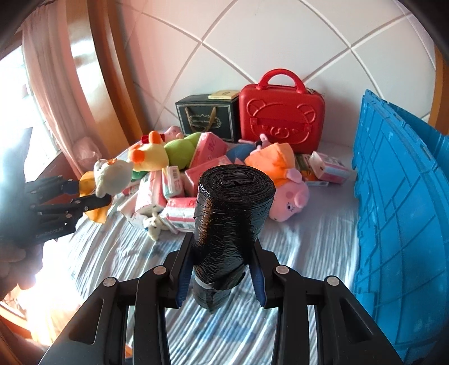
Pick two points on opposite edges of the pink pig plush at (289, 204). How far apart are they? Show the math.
True size ≈ 9.5 cm
Opposite edges: (284, 221), (296, 182)
Size in the image = √((296 − 284)² + (221 − 182)²) = 41 px
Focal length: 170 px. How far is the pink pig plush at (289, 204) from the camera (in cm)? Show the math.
Distance = focal length × true size / size in the image = 170 × 9.5 / 41 = 39.4 cm
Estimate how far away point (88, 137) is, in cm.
123.0
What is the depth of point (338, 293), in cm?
5.2
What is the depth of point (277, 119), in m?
0.51
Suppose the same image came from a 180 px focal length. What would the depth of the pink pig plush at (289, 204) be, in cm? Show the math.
Distance = focal length × true size / size in the image = 180 × 9.5 / 41 = 41.7 cm
